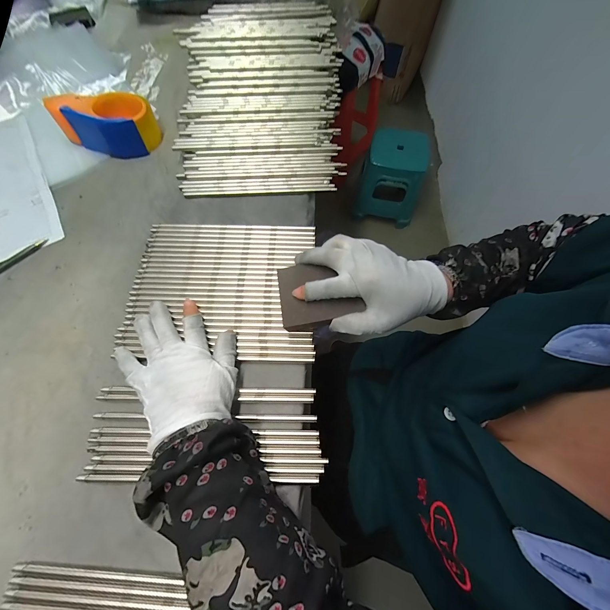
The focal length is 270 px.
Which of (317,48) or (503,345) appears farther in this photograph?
(317,48)

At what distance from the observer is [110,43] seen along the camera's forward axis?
56.5 centimetres

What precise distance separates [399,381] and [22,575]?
406 millimetres

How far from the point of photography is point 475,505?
0.173 meters

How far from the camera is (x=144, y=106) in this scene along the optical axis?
0.419m

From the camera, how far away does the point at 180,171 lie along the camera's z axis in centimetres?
41.6

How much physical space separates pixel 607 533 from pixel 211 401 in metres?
0.256

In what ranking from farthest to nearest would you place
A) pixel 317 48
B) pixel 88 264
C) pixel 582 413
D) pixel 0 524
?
pixel 317 48 > pixel 88 264 > pixel 0 524 > pixel 582 413

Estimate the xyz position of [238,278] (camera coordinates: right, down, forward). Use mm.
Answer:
(-84, -34, 337)

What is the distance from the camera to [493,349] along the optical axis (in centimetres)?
21.9

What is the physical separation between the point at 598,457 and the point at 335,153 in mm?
440

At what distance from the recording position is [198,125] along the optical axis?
1.428 ft

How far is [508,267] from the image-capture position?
28.6cm

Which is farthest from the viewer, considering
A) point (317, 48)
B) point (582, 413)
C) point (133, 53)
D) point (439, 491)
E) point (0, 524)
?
point (133, 53)

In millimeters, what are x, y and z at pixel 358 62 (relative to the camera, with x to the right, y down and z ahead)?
(211, -958, 1057)

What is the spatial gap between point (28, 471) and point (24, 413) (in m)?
0.059

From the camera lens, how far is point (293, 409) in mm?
278

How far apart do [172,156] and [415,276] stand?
0.423m

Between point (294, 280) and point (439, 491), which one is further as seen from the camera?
point (294, 280)

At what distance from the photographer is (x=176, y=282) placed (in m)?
0.335

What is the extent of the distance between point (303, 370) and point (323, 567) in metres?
0.156

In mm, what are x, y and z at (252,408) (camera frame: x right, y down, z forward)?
(-55, 108, 278)

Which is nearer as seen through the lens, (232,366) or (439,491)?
(439,491)
